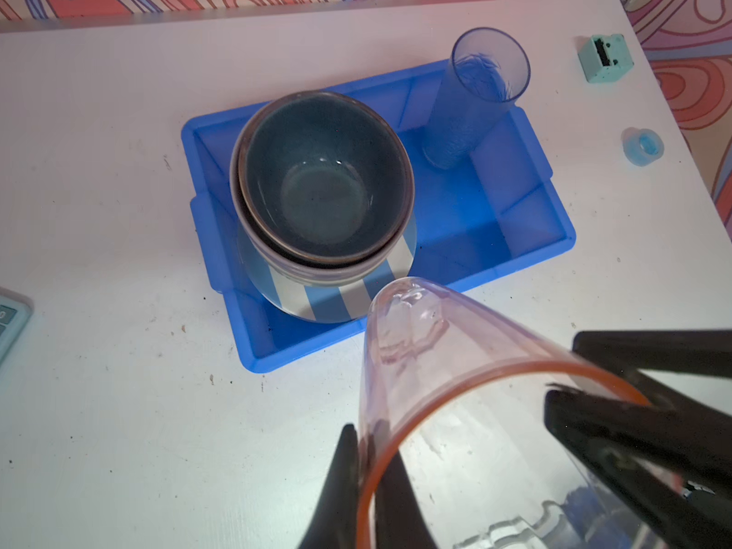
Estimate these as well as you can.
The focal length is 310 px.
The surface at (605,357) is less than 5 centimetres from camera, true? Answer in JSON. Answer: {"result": false}
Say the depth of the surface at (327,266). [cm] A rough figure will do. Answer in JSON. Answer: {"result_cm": 24}
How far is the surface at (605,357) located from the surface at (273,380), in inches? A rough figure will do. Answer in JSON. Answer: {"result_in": 13}
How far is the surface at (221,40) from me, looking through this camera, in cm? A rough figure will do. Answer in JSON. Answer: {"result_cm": 44}
